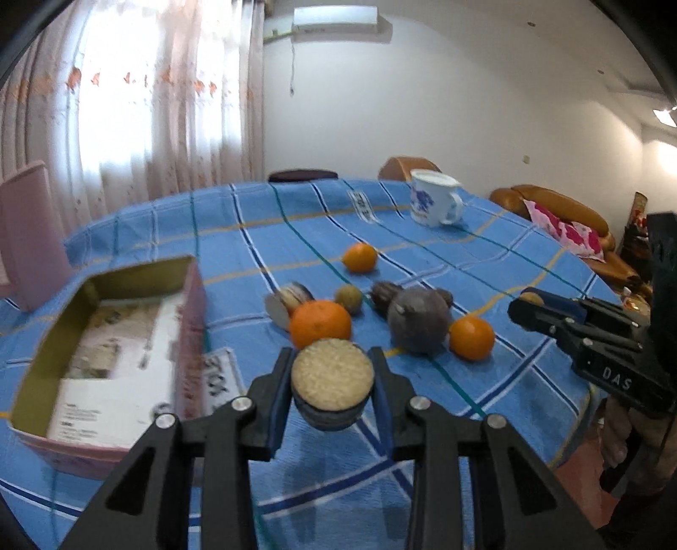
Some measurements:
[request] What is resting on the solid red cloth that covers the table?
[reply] The cloth covering the table is not solid red; it is blue with a pattern of lines, and it holds several items, including round orange fruits and an open box.
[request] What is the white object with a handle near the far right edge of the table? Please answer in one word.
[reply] Mug
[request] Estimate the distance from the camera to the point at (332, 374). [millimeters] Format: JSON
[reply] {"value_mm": 95}
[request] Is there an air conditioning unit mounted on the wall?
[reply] Yes, an air conditioning unit is mounted high on the wall.
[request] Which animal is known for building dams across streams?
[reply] The beaver
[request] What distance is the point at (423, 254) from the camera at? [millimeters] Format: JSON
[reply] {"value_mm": 343}
